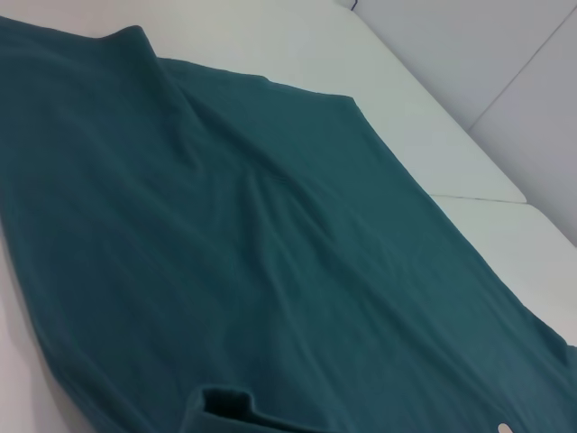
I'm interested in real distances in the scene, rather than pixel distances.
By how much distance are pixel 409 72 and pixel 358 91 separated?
0.970 feet

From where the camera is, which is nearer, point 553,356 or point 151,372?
point 151,372

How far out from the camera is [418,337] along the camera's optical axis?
0.461 m

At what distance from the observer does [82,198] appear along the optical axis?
1.232 ft

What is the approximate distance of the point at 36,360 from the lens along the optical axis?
28.1 centimetres

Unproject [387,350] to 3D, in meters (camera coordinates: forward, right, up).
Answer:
(0.429, 0.081, -0.101)

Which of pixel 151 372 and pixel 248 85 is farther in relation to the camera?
pixel 248 85

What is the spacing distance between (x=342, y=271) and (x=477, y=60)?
2.288 feet

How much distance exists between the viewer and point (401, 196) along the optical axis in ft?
2.131

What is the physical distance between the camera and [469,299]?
55.5 centimetres

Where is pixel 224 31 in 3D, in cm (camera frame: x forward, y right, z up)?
(73.0, -7.8, 25.0)

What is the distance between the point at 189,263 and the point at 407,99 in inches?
26.54

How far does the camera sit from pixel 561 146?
0.903 metres

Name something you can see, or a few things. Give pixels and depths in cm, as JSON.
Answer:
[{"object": "shirt", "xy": [253, 271], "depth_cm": 41.0}]

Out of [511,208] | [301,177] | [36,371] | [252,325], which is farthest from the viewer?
[511,208]

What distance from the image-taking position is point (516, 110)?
955 millimetres

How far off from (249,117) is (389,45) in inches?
26.07

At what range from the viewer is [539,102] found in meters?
0.927
